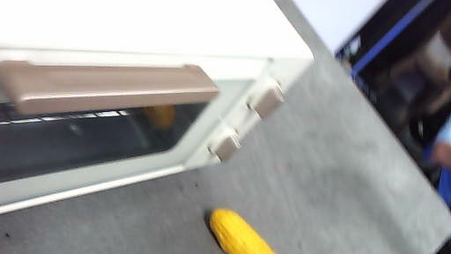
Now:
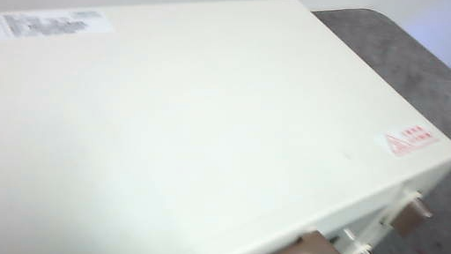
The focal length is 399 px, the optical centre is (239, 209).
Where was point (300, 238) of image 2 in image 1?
[186, 65]
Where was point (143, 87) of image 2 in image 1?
out of view
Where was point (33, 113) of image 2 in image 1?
out of view
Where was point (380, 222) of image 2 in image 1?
[247, 103]
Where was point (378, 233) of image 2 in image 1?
[244, 117]
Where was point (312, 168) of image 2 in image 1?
[201, 20]
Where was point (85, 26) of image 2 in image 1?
out of view
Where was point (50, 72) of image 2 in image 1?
out of view
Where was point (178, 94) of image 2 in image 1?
out of view
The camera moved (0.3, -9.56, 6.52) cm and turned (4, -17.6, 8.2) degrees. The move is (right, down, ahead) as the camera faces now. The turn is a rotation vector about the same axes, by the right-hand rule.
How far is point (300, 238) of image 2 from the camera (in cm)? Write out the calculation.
Match in image 1: (186, 65)
Lens distortion: small
Corrected for the turn = (186, 65) rotated by (-4, 17.6, -8.2) degrees = (291, 96)
Disparity in y = 96 - 238 = -142 px
Pixels from centre = 96 - 209 = -113 px
Depth = (focal length × move down - pixels from centre × move ahead) / disparity = (399 × (-9.56) - (-113) × 6.52) / (-142) = (-3814.44 - (-736.76)) / (-142) = -3077.68 / (-142) = 21.7 cm
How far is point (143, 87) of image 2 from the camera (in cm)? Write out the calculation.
Match in image 1: out of view, so can't triangulate
Depth ≈ 24.5 cm
